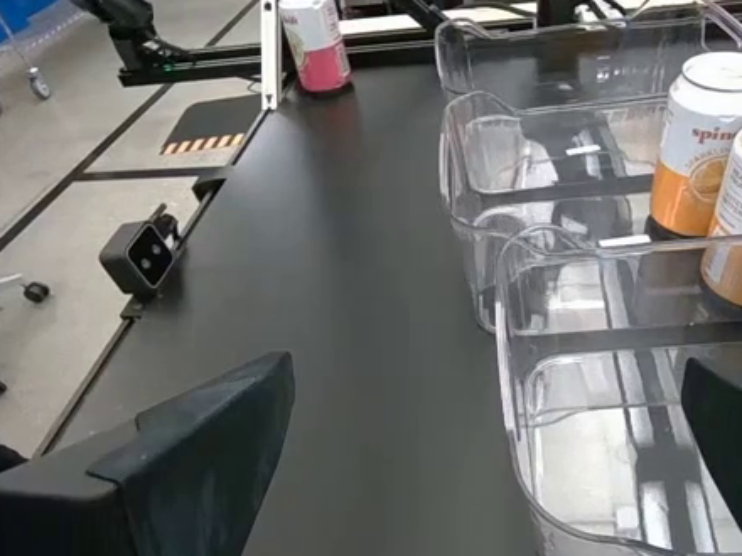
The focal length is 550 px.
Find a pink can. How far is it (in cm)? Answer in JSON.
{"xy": [307, 2], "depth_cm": 64.8}
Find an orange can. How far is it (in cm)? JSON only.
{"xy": [724, 86], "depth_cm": 34.4}
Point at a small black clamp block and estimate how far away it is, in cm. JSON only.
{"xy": [139, 255], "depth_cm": 44.2}
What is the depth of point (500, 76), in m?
0.67
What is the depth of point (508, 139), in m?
0.53
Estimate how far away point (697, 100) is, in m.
0.35
